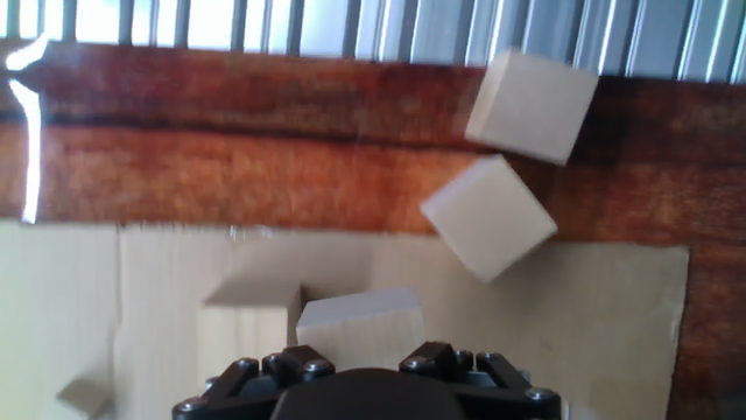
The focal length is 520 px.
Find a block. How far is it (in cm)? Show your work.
Position in the image: (534, 97)
Edges: (516, 152), (546, 59)
Apparent size = √((546 - 516)² + (152 - 59)²) = 98 px
Physical size ≈ 5.9 cm
Distance from the camera = focal length · physical size / apparent size = 520 · 5.9 / 98 = 31.3 cm
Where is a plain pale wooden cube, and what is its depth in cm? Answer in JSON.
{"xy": [250, 313], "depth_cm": 34.4}
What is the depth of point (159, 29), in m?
0.378
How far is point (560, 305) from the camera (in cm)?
40.8
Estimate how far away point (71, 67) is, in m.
0.380
